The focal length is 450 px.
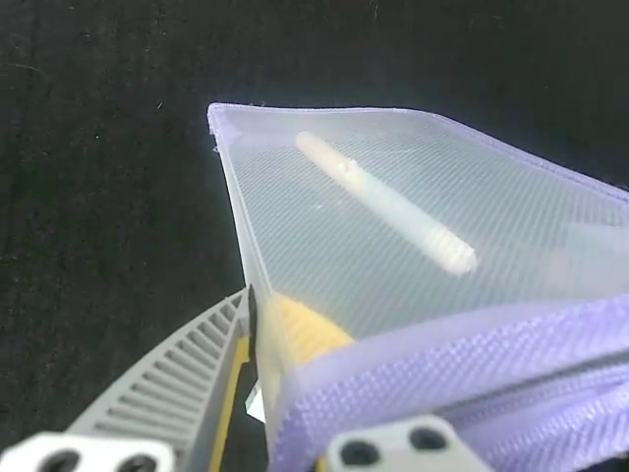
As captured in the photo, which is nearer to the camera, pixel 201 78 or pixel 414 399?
pixel 414 399

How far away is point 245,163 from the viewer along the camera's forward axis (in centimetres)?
24.4

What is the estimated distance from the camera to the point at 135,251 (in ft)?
0.845

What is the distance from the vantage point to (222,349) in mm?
104

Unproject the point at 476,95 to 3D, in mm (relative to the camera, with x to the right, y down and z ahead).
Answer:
(108, -84, 282)

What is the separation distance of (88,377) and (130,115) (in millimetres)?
151

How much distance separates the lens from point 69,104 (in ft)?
0.820

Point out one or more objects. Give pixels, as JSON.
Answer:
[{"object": "pouch", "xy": [511, 206]}, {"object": "pen", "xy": [383, 202]}]

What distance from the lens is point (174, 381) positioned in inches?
3.61

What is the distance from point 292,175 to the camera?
244 mm

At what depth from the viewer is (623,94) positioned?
29.7 cm

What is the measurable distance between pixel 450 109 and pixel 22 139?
25.0 cm

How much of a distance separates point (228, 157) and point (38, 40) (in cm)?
12.2

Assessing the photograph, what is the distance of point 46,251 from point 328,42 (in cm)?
20.2

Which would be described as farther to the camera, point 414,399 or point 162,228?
point 162,228

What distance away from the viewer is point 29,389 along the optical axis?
25.2 centimetres

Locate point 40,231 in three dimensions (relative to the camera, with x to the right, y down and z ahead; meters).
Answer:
(-0.147, 0.001, 0.250)
